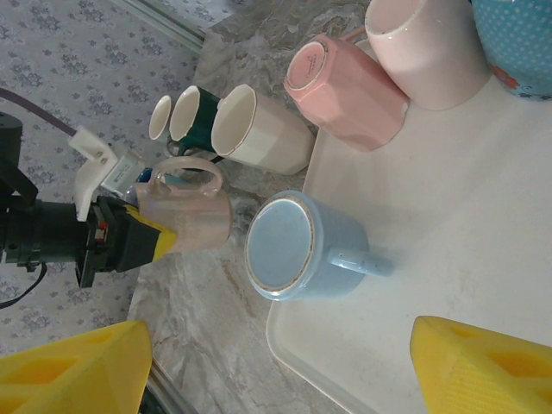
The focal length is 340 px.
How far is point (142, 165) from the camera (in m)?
0.326
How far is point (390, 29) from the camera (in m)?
0.249
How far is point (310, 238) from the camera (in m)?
0.284
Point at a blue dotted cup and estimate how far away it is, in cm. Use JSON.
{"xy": [514, 28], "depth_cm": 20.3}
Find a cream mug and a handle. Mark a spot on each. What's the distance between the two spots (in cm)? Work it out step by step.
Cream mug: pixel (196, 211), depth ≈ 40.4 cm
Handle: pixel (357, 260), depth ≈ 26.7 cm
Gap across the image ≈ 16.5 cm
Depth gap = 40.4 − 26.7 = 13.7 cm
Straight-line distance = √(gap across the image² + depth gap²) = √(16.5² + 13.7²) = 21.4 cm
